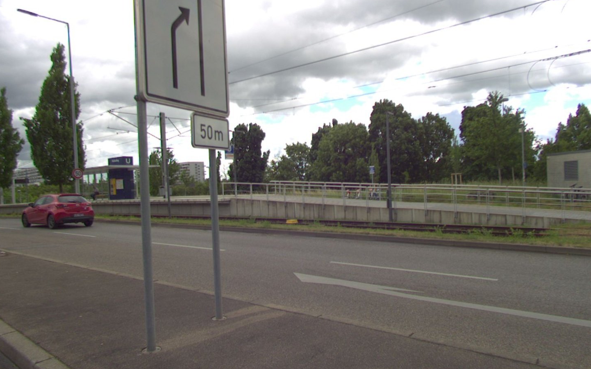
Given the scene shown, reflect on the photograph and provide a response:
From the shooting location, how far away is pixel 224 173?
64.1m

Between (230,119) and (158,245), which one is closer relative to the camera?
(230,119)

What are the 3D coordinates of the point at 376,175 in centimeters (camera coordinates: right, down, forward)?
(766, -78, 3883)

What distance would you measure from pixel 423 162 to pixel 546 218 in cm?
3016

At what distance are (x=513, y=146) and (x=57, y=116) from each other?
105ft

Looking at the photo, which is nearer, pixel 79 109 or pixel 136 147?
pixel 136 147

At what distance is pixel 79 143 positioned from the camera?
1029 inches

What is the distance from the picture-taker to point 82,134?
26833 millimetres

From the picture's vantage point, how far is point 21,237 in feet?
46.9

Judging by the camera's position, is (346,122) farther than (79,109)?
Yes

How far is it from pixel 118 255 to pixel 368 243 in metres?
6.20

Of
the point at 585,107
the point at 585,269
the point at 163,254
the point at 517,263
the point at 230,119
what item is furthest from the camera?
the point at 585,107

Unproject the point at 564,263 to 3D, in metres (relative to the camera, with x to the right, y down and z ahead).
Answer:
(4.90, 1.40, 7.58)

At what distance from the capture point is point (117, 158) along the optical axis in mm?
34283

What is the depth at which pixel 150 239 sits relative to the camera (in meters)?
12.8

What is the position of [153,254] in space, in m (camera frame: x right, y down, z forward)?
(-3.42, 1.64, 9.75)

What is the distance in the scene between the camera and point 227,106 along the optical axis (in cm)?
441

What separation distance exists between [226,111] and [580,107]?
48057 mm

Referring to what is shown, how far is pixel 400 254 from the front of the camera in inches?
349

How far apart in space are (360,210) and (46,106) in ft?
66.7

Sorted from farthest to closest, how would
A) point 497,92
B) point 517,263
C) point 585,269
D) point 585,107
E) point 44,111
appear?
point 585,107 > point 497,92 > point 44,111 > point 517,263 > point 585,269

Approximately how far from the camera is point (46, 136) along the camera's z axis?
80.7 feet

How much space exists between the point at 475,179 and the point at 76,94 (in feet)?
113
